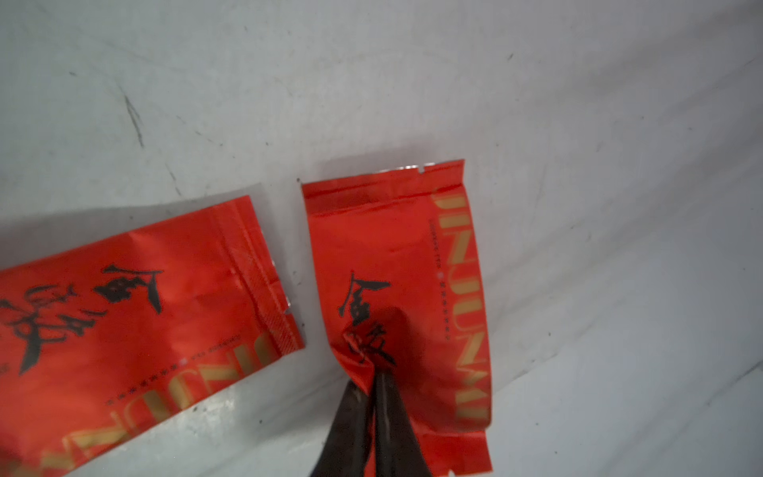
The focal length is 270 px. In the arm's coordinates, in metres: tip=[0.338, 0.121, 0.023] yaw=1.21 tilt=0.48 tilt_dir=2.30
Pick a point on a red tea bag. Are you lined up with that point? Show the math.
Red tea bag: pixel (390, 222)
Where the gripper would land: (370, 378)
Error right in the picture ≈ 0.004 m
Error up in the picture ≈ 0.056 m
Picture right, in the arm's axes = (cos(yaw), sin(yaw)) = (cos(1.21), sin(1.21)) = (0.353, 0.936)
Picture up, in the arm's axes = (-sin(yaw), cos(yaw)) = (-0.936, 0.353)
Move = error right × picture right + error up × picture up = 0.004 × (0.353, 0.936) + 0.056 × (-0.936, 0.353) = (-0.051, 0.024) m
Goal = tip + move = (0.338, 0.121) + (-0.051, 0.024) = (0.287, 0.145) m
Length of the move = √((-0.051)² + 0.024²) = 0.056 m
Lined up (within 0.02 m)? 0.056 ≥ 0.02, so no
